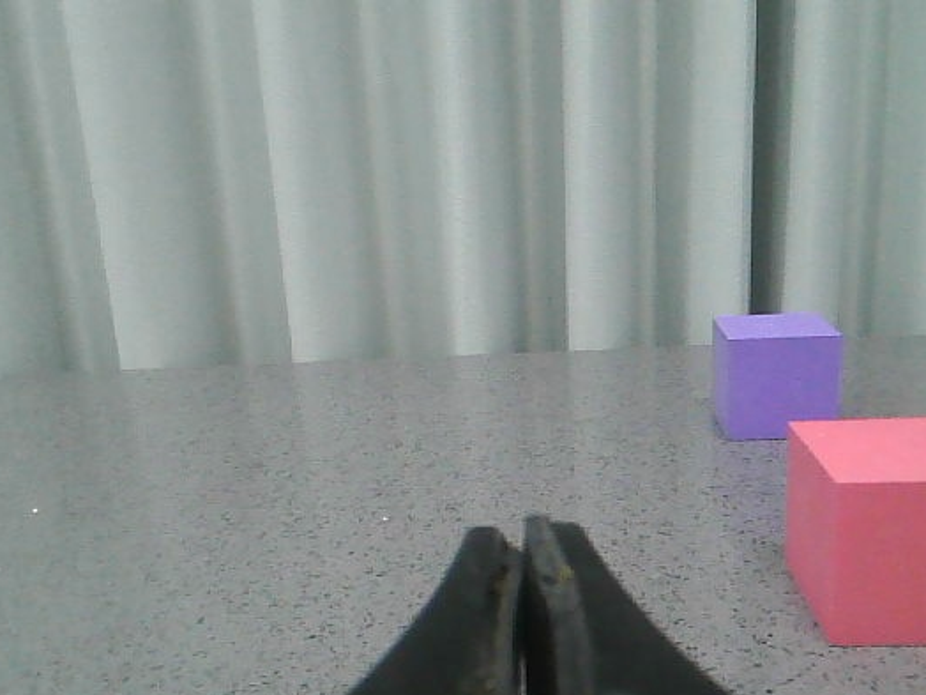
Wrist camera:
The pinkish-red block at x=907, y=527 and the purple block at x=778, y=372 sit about twenty centimetres from each other.
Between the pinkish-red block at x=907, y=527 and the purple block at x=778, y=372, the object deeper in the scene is the purple block.
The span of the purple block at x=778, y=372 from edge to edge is seven centimetres.
